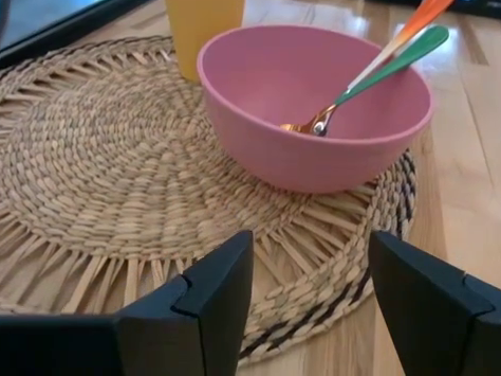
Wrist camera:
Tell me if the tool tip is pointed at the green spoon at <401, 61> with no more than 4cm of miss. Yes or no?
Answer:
no
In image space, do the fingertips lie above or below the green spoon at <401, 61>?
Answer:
Below.
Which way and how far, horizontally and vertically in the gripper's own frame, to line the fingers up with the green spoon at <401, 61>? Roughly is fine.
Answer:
7cm right / 6cm up.
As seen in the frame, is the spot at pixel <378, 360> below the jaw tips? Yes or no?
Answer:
Yes.
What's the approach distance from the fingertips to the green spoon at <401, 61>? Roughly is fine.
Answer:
Roughly 16cm.
